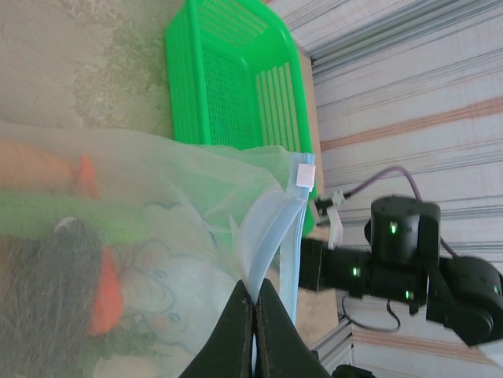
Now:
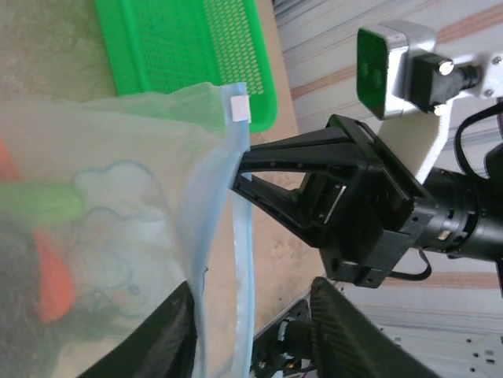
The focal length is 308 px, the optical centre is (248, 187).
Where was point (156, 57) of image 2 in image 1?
[211, 104]
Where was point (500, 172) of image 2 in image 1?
moved
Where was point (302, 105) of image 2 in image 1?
[330, 158]
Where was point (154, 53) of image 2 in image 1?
[209, 101]
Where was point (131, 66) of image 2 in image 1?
[197, 114]
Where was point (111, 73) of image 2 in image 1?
[173, 115]
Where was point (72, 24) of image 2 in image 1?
[149, 71]
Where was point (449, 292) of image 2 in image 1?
[467, 366]
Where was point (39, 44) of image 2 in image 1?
[121, 86]
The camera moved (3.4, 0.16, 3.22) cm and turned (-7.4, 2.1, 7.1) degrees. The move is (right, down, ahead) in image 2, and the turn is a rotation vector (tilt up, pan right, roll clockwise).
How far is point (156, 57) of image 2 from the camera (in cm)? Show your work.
Match in image 1: (211, 104)
Lens distortion: small
With the camera's turn undone = (211, 104) rotated by (7.4, -2.1, -7.1) degrees = (185, 65)
Parallax in x = 185 - 156 = 29 px
Pixels from centre = 185 - 248 = -63 px
Depth = (focal length * move right - pixels from centre * move ahead) / parallax = (308 * 3.4 - (-63) * 3.22) / 29 = (1047.2 - (-202.86)) / 29 = 1250.06 / 29 = 43.1 cm
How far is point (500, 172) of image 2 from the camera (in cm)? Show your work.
Match in image 1: it moved, so can't triangulate
Depth by eye ≈ 17.9 cm
